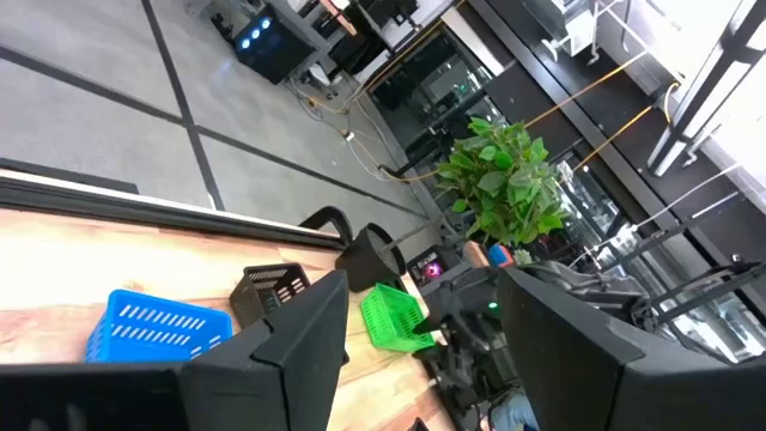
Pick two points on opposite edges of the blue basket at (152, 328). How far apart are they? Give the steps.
Actual size ≈ 11.1 cm
Opposite edges: (97, 326), (231, 326)
Size in pixels = 231 - 97 = 134 px
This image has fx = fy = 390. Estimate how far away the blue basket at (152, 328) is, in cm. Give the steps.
Depth = focal length * actual size / size in pixels = 390 * 11.1 / 134 = 32.3 cm
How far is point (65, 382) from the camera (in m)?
0.035
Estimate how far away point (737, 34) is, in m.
1.694
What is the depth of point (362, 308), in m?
0.720
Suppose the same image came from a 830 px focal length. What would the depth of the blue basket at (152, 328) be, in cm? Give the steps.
Depth = focal length * actual size / size in pixels = 830 * 11.1 / 134 = 68.8 cm
